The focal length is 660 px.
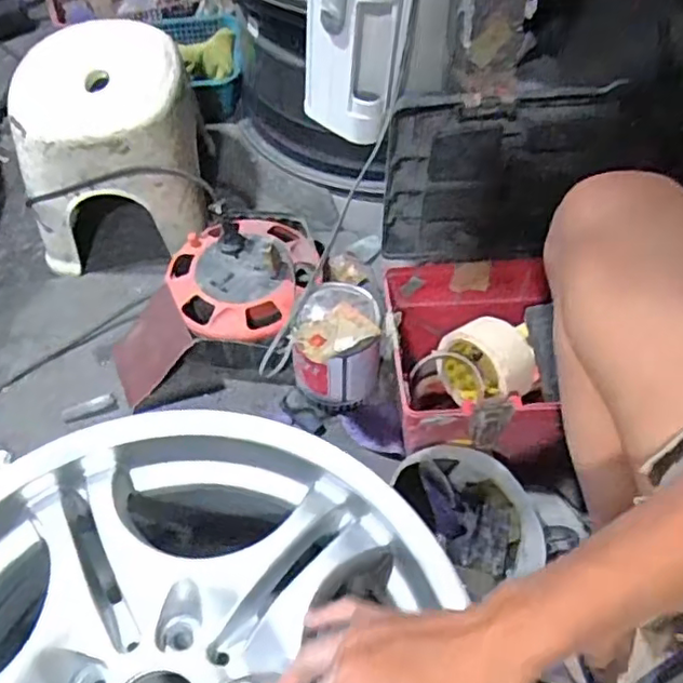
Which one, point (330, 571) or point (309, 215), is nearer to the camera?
point (330, 571)

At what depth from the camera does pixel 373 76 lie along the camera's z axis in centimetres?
62.3

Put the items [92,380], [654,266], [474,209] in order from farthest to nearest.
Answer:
[92,380] > [474,209] > [654,266]

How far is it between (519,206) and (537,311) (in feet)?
0.383

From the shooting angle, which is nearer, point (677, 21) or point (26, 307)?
point (26, 307)

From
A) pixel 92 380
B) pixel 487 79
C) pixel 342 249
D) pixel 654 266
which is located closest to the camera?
pixel 654 266

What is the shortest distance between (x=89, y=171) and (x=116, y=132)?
60mm

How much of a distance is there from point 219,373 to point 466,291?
1.034 ft

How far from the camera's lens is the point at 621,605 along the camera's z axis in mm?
330

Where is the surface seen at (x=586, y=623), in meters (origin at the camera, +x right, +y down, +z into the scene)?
(0.121, 0.139, 0.331)

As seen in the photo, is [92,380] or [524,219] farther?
[92,380]

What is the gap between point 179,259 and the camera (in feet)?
2.780

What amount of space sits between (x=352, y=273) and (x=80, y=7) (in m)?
0.819

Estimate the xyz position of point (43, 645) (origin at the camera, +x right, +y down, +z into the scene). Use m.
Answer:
(-0.216, 0.220, 0.476)

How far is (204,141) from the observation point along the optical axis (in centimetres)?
102.8

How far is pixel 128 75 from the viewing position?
0.852 m

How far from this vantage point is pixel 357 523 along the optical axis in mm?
542

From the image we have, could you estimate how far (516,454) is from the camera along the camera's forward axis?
28.77 inches

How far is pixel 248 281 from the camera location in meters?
0.807

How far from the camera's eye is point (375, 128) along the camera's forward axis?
25.15 inches

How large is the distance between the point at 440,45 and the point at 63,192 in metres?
0.509

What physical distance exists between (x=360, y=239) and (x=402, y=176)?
291mm

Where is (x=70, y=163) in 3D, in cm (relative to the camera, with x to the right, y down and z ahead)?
(-32.9, -21.6, 79.4)
